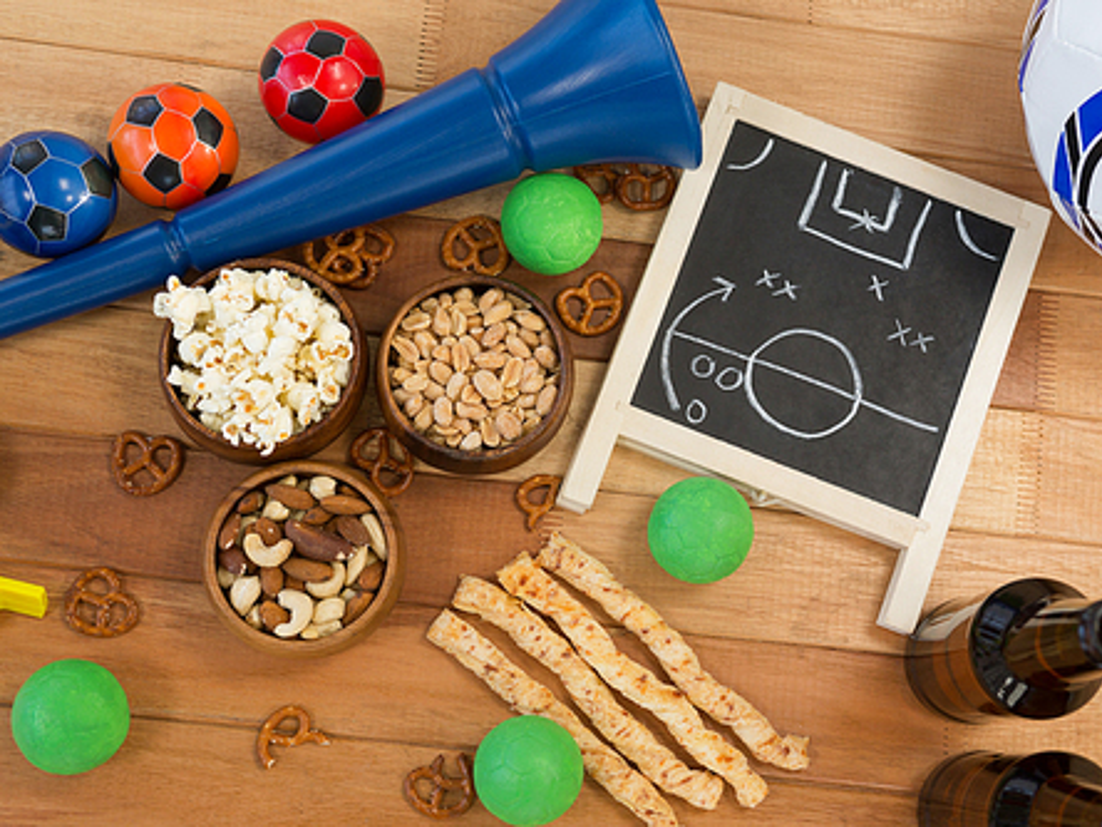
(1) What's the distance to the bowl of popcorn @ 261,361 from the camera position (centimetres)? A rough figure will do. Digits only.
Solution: 62
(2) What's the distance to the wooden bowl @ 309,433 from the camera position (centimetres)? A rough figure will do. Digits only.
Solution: 63
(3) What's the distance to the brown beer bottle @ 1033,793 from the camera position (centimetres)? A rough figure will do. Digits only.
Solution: 61
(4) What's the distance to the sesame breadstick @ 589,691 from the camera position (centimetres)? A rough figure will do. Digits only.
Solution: 68
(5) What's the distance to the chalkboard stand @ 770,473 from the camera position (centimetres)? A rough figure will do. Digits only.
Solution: 70
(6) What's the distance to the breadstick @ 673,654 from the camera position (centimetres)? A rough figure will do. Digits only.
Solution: 68
